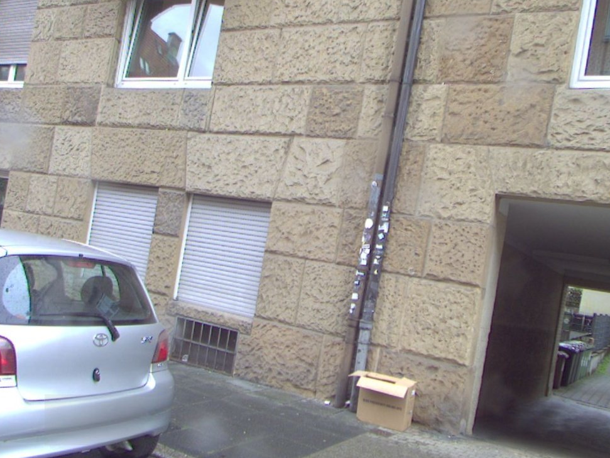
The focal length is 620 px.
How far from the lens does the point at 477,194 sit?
6.31m

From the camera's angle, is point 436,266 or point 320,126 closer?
point 436,266

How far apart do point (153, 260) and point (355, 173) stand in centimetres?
315

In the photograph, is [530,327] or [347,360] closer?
[347,360]

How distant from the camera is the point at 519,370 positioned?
11.2 meters

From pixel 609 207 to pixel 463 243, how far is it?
1371 millimetres

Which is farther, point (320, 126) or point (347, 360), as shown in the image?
point (320, 126)

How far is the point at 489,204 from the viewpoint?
20.5 ft

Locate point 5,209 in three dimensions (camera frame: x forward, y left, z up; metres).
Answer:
(12.40, 5.96, 0.35)

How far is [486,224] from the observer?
6.24 m

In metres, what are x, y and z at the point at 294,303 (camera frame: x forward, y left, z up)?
(7.22, 0.12, -0.84)

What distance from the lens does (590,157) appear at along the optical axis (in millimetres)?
5821

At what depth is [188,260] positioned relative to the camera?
8281 mm

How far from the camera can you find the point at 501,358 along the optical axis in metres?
9.79

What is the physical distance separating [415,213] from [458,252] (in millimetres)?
623

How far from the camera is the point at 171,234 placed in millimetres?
8362

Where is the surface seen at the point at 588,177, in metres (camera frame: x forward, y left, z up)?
(5.82, -2.65, 0.46)

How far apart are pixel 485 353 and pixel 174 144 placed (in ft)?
15.7

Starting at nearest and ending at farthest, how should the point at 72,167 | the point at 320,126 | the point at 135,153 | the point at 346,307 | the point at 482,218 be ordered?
the point at 482,218, the point at 346,307, the point at 320,126, the point at 135,153, the point at 72,167

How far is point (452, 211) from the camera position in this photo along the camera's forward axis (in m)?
6.42

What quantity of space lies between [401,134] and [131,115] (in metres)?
4.26

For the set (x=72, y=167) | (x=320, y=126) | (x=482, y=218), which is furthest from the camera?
(x=72, y=167)

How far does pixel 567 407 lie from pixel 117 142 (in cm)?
1047
